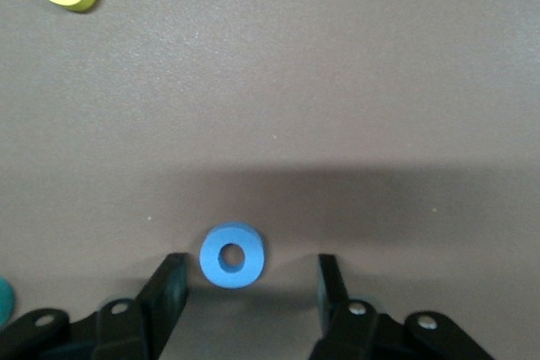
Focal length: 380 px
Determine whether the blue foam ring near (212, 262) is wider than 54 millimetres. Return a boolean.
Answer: false
